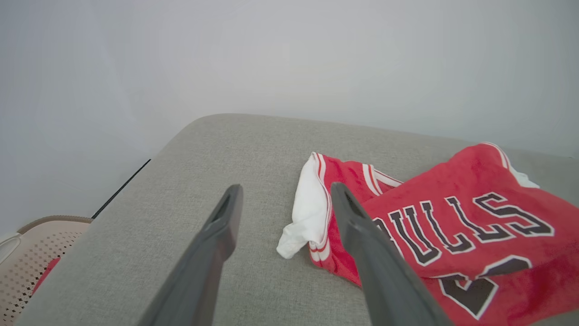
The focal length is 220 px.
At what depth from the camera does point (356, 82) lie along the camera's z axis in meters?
0.541

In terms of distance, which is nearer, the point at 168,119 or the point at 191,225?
the point at 191,225

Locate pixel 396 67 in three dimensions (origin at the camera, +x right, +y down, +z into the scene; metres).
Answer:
(0.253, -0.209, 0.514)

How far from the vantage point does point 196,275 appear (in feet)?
0.204

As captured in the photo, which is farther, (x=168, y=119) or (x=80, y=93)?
(x=168, y=119)

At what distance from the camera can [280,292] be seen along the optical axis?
8.12 inches

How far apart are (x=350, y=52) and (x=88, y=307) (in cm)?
58.0

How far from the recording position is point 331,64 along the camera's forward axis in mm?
516

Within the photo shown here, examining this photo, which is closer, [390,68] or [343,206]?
[343,206]

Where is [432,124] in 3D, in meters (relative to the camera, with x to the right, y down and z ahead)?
(0.393, -0.090, 0.602)

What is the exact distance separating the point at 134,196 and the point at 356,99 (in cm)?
51.0

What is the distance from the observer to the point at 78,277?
21.0 centimetres

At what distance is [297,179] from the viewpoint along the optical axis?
0.988 feet

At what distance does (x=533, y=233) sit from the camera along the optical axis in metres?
0.183

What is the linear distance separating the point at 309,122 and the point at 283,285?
0.923 feet

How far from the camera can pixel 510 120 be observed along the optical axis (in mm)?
584

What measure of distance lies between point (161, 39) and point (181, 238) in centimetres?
48.3

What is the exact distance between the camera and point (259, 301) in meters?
0.202

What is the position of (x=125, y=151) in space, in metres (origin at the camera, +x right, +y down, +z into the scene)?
(-0.532, -0.018, 0.708)

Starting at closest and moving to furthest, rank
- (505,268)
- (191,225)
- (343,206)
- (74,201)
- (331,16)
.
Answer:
(343,206), (505,268), (191,225), (331,16), (74,201)

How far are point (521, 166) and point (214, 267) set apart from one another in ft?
1.444

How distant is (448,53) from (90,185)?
988 millimetres

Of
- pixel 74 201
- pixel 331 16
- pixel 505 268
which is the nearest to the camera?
pixel 505 268
